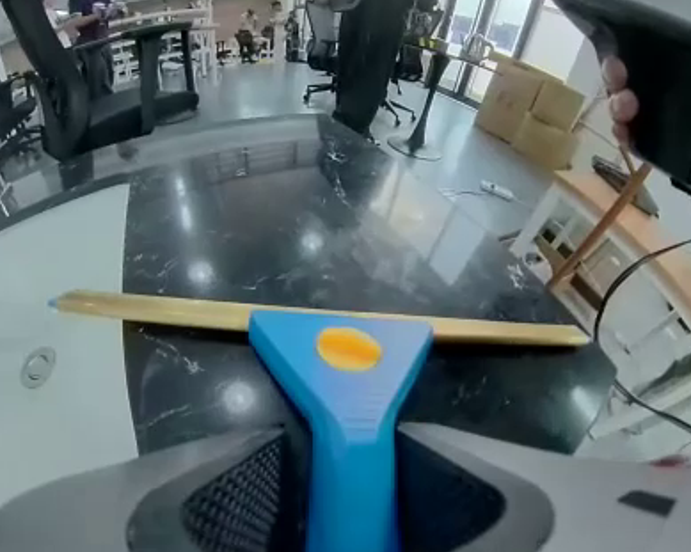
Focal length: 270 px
Question: For the log: distance between pixel <196, 403> and the yellow blade @ <182, 313>?
Answer: 4.8 centimeters.

